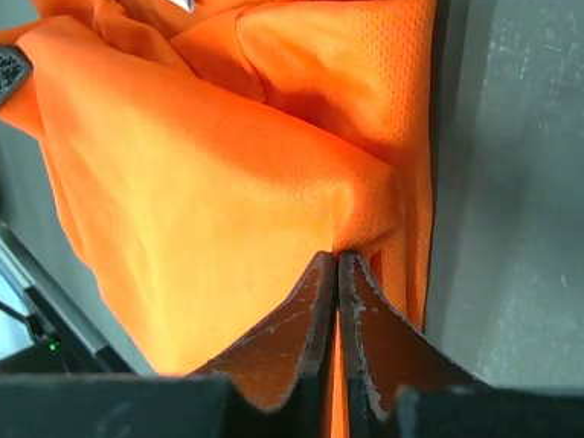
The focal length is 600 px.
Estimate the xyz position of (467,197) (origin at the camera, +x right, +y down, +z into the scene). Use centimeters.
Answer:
(4.7, -0.6, 15.7)

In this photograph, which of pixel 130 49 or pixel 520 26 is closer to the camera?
pixel 520 26

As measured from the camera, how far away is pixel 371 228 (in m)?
0.14

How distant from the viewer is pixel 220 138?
177 mm

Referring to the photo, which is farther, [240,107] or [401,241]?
[240,107]

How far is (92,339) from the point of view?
539 millimetres

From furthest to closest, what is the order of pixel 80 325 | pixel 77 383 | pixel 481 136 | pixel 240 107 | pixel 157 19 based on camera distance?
pixel 80 325 → pixel 157 19 → pixel 240 107 → pixel 481 136 → pixel 77 383

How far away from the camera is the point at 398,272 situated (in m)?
0.16

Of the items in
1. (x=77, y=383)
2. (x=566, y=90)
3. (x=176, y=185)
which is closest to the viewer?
(x=77, y=383)

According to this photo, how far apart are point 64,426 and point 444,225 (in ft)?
0.47

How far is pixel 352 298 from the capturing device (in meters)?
0.11

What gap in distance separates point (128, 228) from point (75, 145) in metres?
0.04

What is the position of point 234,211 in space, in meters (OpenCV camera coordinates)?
(-0.017, -0.003, 0.181)

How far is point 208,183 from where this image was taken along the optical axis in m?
0.18

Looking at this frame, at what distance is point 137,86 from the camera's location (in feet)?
0.68

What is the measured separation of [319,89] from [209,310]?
0.10m

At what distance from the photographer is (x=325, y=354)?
86 mm

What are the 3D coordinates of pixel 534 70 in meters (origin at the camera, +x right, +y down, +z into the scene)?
(0.055, -0.033, 0.129)

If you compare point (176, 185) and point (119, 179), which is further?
point (119, 179)

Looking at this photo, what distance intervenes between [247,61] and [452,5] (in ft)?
0.24

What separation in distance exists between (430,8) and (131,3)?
0.16 m

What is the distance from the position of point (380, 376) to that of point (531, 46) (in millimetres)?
88

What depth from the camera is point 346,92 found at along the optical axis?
155 millimetres
